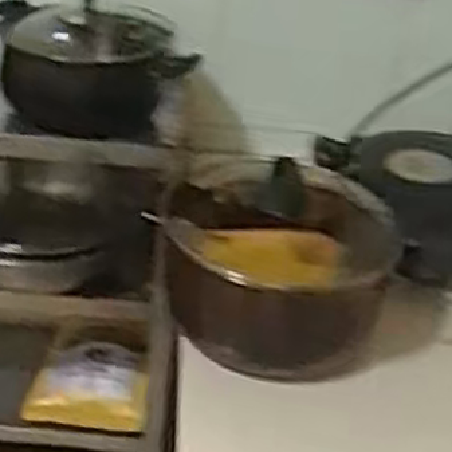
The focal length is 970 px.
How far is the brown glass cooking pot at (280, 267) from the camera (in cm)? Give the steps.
Endpoints: (164, 254), (401, 254)
Actual span ≈ 25.4 cm
Span in the image = 401 - 164 = 237 px
Distance from the camera = focal length * actual span / span in the image = 970 * 25.4 / 237 = 104.0 cm
